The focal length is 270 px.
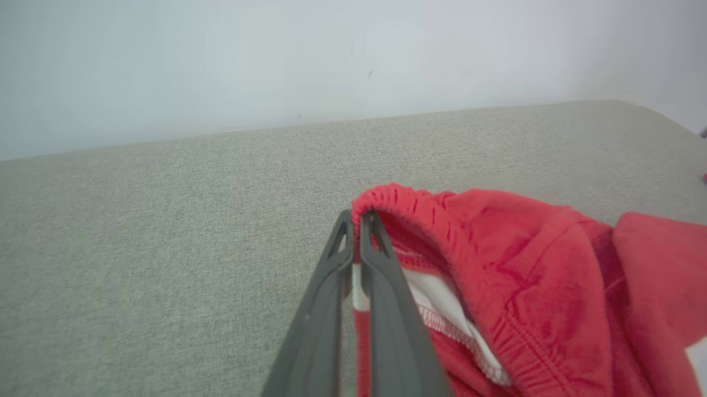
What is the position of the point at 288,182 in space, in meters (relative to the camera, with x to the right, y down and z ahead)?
(-0.054, -0.023, 0.220)

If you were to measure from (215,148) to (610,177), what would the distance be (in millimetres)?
407

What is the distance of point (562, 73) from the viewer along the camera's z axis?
491 millimetres

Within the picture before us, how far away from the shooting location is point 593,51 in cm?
47.0

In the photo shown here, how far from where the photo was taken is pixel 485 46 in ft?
1.388

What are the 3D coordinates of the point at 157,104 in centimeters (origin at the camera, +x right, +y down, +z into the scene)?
(-28.0, -15.1, 37.1)

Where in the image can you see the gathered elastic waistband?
[409, 202]

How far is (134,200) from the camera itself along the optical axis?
0.194m

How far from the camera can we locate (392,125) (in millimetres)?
309

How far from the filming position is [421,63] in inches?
16.55

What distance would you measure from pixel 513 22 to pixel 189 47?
1.557ft

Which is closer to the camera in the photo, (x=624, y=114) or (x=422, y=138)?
(x=422, y=138)

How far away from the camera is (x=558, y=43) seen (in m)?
0.444

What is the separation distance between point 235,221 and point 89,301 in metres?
0.091

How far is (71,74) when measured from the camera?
0.318 meters

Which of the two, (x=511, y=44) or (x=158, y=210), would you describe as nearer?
(x=158, y=210)

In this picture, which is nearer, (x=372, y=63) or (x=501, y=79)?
(x=372, y=63)

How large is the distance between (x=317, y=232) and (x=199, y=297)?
80mm
